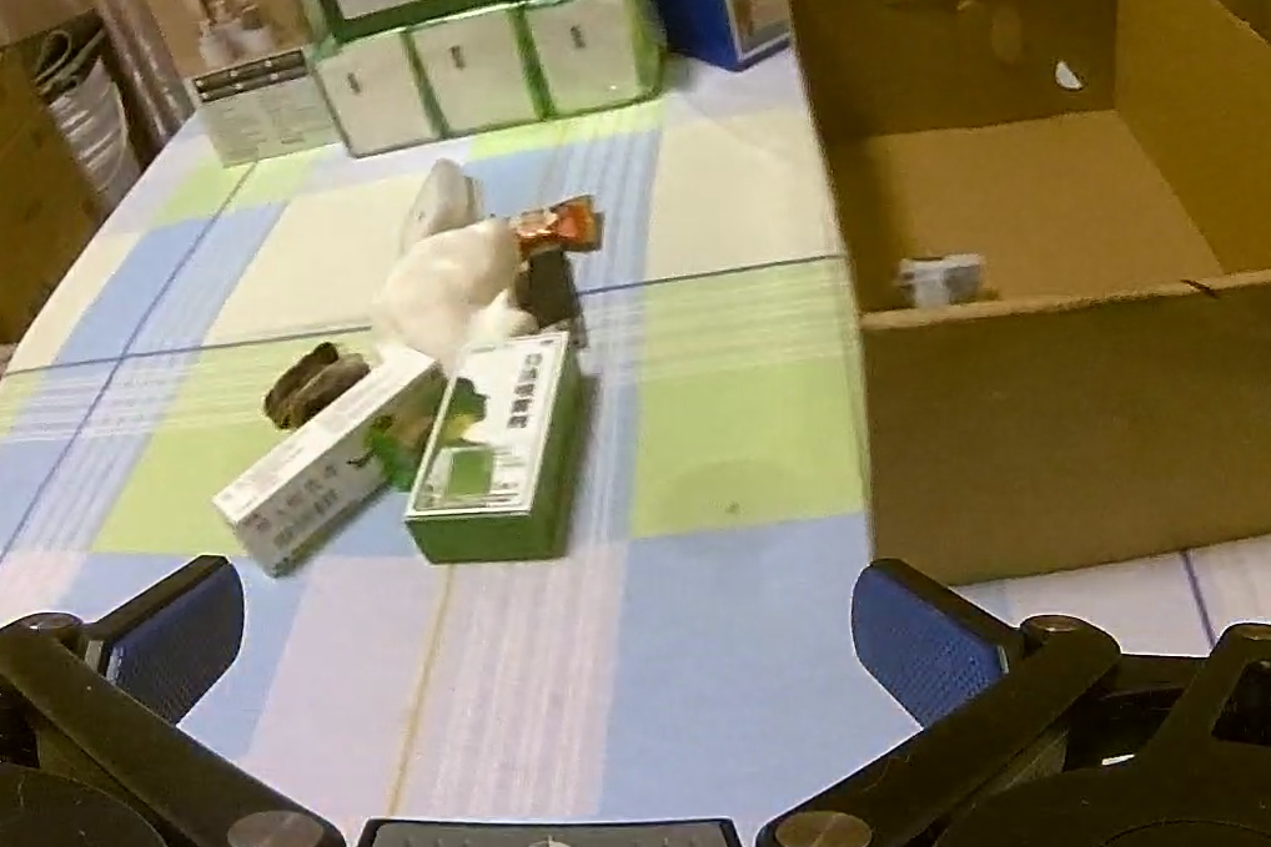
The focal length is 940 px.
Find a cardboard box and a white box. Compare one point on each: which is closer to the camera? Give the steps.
Cardboard box: at (1191, 348), depth ≈ 23.2 cm
White box: at (325, 467), depth ≈ 41.8 cm
Depths: 23.2 < 41.8
Answer: cardboard box
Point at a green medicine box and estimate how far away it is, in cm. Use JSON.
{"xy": [491, 494], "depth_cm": 37.9}
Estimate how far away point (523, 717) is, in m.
0.33
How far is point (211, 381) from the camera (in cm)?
55.6
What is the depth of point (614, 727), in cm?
31.4
